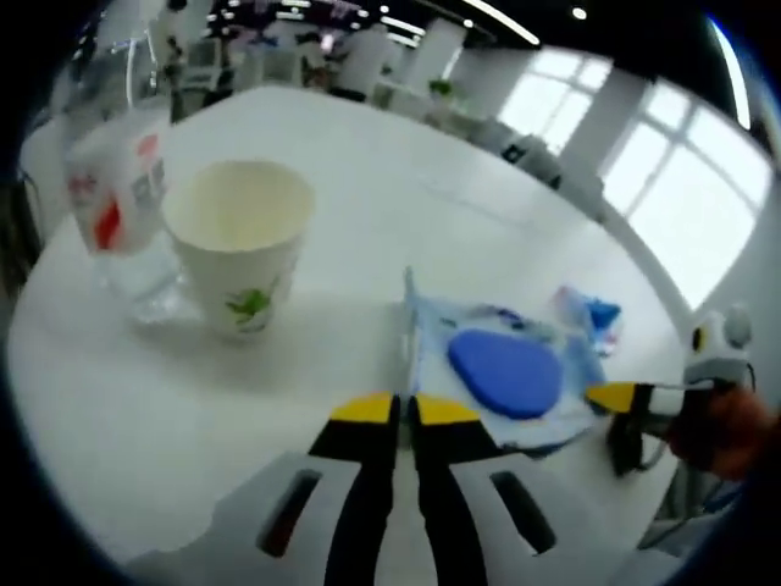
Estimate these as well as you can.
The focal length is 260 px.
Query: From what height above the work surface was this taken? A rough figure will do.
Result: It's 14 cm up.
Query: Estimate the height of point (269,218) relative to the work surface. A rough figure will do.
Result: It's 7 cm up.
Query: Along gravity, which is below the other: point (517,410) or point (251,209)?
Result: Point (517,410) is lower.
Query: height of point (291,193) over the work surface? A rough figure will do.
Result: It's 8 cm up.
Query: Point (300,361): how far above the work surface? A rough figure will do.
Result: Its height is 0 cm.
